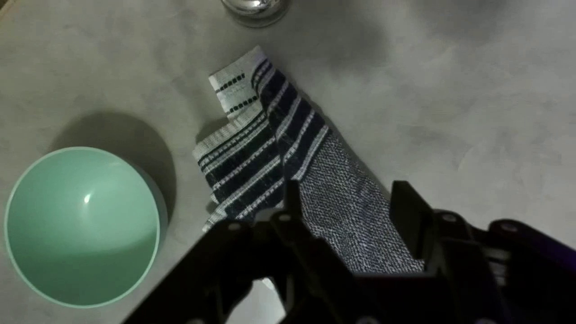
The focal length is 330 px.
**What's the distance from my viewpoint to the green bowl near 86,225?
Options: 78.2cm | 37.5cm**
37.5cm

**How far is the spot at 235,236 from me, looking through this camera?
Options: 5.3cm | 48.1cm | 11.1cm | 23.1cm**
11.1cm

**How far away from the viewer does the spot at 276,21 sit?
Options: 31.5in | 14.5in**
14.5in

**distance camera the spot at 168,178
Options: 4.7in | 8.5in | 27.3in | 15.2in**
15.2in

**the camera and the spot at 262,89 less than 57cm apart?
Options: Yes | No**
Yes

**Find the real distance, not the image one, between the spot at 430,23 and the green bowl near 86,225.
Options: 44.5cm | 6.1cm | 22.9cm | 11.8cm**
44.5cm

